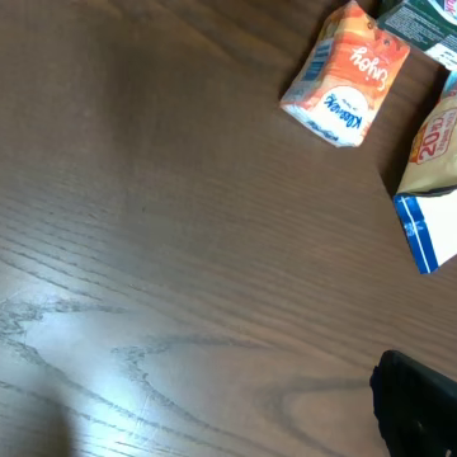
1. The distance from the gripper fingertips to the orange pack at x=334, y=97 is what?
A. 0.112 m
B. 0.213 m
B.
